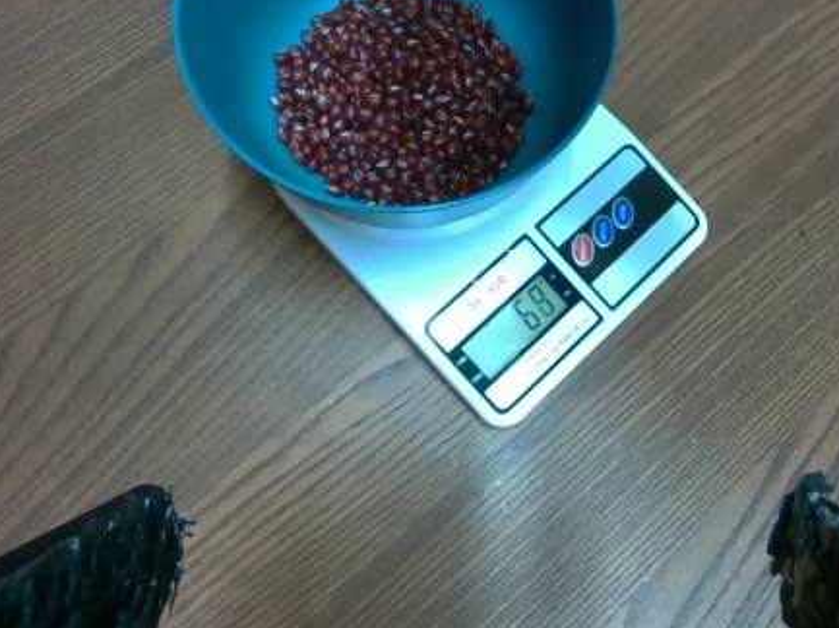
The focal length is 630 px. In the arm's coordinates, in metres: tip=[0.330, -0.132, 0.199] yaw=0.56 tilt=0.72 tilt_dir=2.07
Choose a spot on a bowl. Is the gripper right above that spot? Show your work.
Bowl: pixel (223, 30)
Spot straight below the gripper: (459, 489)
Offset right in the image ~ -0.102 m
Offset up in the image ~ 0.181 m
Image right, in the arm's axes = (cos(yaw), sin(yaw)) = (cos(0.56), sin(0.56)) = (0.847, 0.531)
Image up, in the arm's axes = (-sin(yaw), cos(yaw)) = (-0.531, 0.847)
Move = offset right * image right + offset up * image up = -0.102 * (0.847, 0.531) + 0.181 * (-0.531, 0.847) = (-0.183, 0.099) m
Target = tip + move = (0.330, -0.132) + (-0.183, 0.099) = (0.147, -0.033) m
Distance to move = sqrt((-0.183)**2 + 0.099**2) = 0.208 m
Lined up (within 0.02 m)? 0.208 >= 0.02, so no
